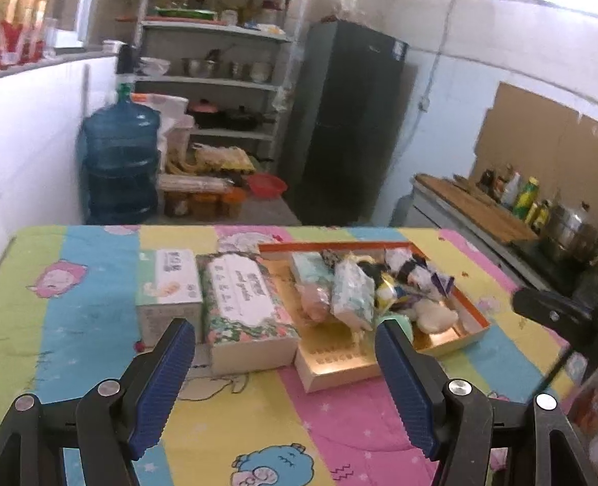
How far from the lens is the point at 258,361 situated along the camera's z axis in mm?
296

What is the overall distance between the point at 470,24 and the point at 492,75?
42.6cm

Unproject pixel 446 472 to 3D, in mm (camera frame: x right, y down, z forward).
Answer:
(33, 50, 51)

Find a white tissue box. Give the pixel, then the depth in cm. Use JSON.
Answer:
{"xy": [168, 289], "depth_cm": 28.7}

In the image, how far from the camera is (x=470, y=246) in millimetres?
699

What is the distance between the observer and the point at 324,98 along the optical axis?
188.0 cm

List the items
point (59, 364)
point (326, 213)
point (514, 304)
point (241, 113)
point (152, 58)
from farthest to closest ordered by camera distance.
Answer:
point (326, 213) > point (241, 113) > point (152, 58) > point (59, 364) > point (514, 304)

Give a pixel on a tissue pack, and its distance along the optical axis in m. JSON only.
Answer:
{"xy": [353, 297], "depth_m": 0.353}

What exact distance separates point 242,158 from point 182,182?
1.977ft

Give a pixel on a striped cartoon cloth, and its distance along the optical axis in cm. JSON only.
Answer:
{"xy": [273, 454], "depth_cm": 23.4}

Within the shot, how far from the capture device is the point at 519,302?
17.0 cm

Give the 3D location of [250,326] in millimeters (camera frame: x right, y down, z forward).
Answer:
(-44, 77, 283)

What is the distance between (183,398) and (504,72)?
6.653 ft

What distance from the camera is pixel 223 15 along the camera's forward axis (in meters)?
1.70

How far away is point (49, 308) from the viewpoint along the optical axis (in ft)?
0.95

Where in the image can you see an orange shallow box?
(474, 330)

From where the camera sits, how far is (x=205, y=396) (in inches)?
10.51

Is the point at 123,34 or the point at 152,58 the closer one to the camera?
the point at 123,34

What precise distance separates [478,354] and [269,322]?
316 mm

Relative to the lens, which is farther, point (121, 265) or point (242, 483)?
point (121, 265)

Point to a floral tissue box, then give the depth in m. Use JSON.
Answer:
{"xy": [245, 304], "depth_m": 0.306}

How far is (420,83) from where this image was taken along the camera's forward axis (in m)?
1.98
